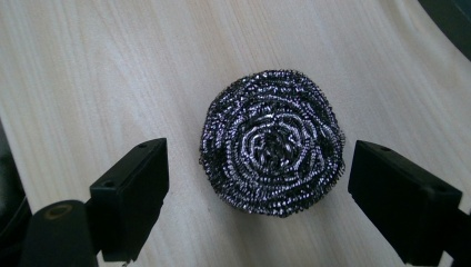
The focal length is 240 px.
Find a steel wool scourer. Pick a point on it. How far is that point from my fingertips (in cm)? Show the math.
Where the fingertips would meet: at (254, 147), depth ≈ 11.2 cm
Steel wool scourer: at (272, 141), depth ≈ 8.8 cm
Ahead = object depth - fingertip depth = 8.8 - 11.2 = -2.4 cm
Right of the fingertips ≈ 0.5 cm
Down from the fingertips ≈ -0.3 cm
Distance = √(ahead² + right² + down²) = √((-2.4)² + 0.5² + (-0.3)²) = 2.5 cm
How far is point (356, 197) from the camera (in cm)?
9.1
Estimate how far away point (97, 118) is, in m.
0.135
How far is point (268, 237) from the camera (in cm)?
12.6
